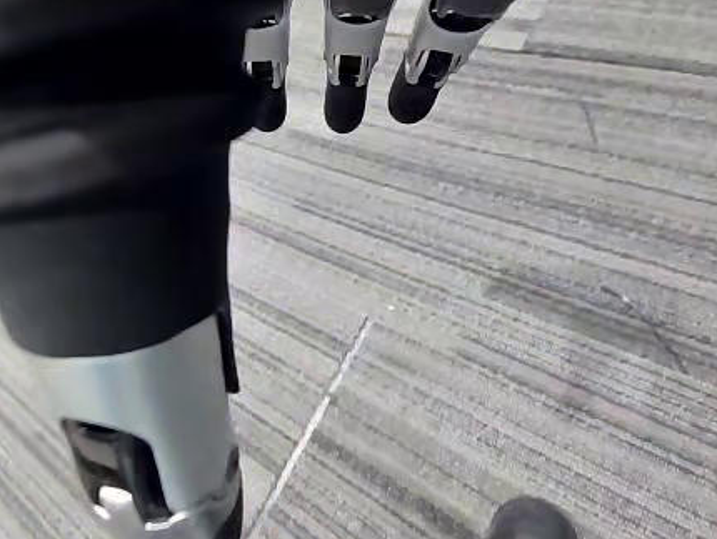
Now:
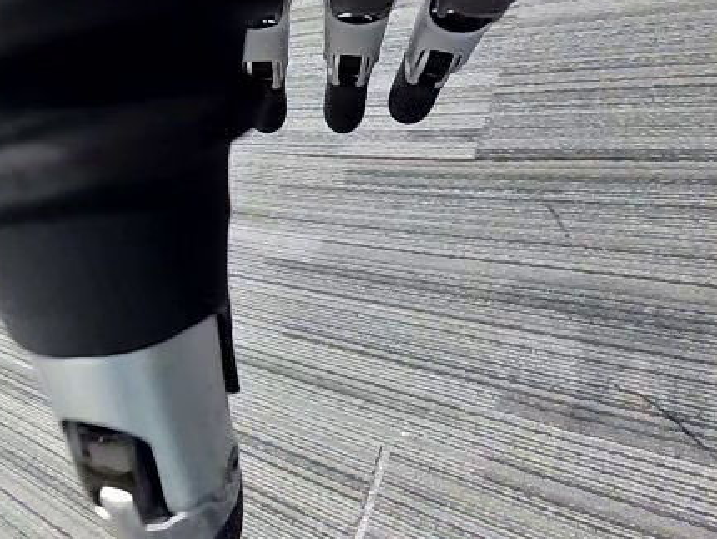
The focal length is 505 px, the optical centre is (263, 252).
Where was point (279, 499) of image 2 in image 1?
[264, 350]
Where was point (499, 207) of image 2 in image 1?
[534, 105]
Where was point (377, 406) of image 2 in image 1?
[371, 281]
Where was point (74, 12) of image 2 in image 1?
on the gripper
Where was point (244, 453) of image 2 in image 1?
[239, 307]
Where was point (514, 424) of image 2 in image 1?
[496, 311]
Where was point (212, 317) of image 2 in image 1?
on the gripper
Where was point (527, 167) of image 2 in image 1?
[573, 67]
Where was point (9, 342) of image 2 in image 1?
hidden
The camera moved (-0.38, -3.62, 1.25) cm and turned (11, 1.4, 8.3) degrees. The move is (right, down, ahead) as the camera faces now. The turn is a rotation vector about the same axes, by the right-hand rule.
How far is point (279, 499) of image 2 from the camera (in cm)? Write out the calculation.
Same point in image 1: (264, 350)
Lens distortion: small
Corrected for the turn = (264, 350) rotated by (-11, -1.4, -8.3) degrees = (274, 455)
Shift in y = 455 − 499 = -44 px
Pixels from centre = 455 − 252 = 203 px
Depth = (focal length × move down − pixels from centre × move ahead) ÷ shift = (505 × (-3.62) − 203 × 1.25) ÷ (-44) = (-1828.1 − 253.75) ÷ (-44) = -2081.85 ÷ (-44) = 47.3 cm
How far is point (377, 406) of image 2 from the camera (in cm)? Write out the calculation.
Same point in image 1: (371, 281)
Lens distortion: small
Corrected for the turn = (371, 281) rotated by (-11, -1.4, -8.3) degrees = (371, 364)
Shift in y = 364 − 406 = -42 px
Pixels from centre = 364 − 252 = 112 px
Depth = (focal length × move down − pixels from centre × move ahead) ÷ shift = (505 × (-3.62) − 112 × 1.25) ÷ (-42) = (-1828.1 − 140) ÷ (-42) = -1968.1 ÷ (-42) = 46.9 cm
